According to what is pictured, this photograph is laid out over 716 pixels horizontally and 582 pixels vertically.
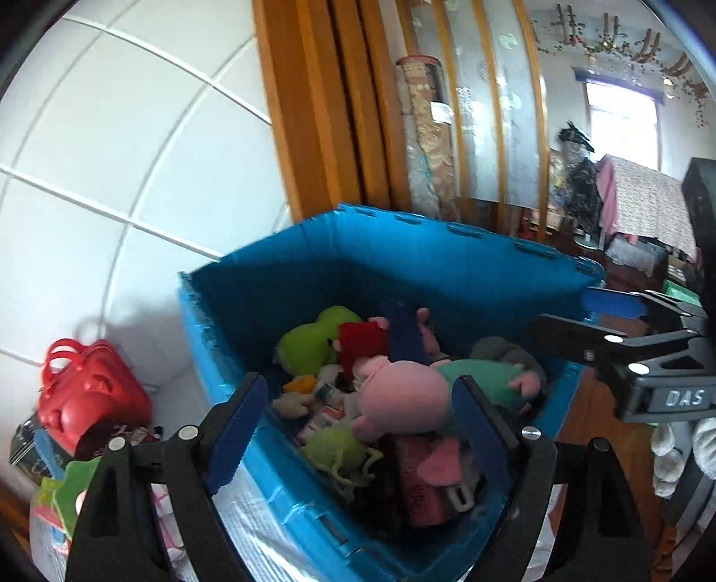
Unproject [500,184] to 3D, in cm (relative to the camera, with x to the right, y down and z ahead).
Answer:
(67.2, -55.2, 108.2)

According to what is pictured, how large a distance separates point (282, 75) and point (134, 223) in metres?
0.52

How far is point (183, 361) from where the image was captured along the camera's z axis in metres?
0.66

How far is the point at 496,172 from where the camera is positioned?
1103 millimetres

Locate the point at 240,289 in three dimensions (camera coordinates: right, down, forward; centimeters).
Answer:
(-23.7, -2.6, 52.6)

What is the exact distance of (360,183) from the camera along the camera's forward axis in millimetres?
817

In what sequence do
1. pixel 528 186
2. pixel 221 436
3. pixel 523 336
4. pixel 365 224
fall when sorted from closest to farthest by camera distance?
pixel 221 436, pixel 523 336, pixel 365 224, pixel 528 186

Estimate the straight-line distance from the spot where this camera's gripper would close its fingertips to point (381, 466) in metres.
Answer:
0.17

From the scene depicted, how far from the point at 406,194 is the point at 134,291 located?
0.94m

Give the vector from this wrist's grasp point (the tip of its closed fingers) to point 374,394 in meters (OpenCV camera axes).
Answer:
(0.016, 0.045, 0.101)

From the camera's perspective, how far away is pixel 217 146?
56.8 centimetres

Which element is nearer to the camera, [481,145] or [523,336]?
[523,336]

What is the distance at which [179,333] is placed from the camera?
636mm

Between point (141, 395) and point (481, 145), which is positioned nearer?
point (141, 395)

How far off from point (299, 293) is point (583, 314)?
54.7 cm

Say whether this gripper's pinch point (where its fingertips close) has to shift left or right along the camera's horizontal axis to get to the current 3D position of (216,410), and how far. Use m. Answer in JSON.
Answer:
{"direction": "left", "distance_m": 0.047}

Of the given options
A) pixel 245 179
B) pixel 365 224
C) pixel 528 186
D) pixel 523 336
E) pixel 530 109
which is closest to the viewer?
pixel 523 336

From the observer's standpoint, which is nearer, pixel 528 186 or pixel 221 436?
pixel 221 436

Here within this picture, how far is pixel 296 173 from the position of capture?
65.5cm

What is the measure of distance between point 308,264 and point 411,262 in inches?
9.26

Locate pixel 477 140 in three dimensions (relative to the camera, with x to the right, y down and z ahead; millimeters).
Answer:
(588, -787, 1078)

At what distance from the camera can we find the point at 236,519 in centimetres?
31.7

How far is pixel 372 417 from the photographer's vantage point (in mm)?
232

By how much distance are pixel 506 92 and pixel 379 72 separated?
2.125ft

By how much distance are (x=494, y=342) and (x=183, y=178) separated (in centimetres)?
75.5

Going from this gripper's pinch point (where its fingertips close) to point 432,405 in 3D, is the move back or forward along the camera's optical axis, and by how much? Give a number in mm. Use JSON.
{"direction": "forward", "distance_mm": 83}

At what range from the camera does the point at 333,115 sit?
24.58 inches
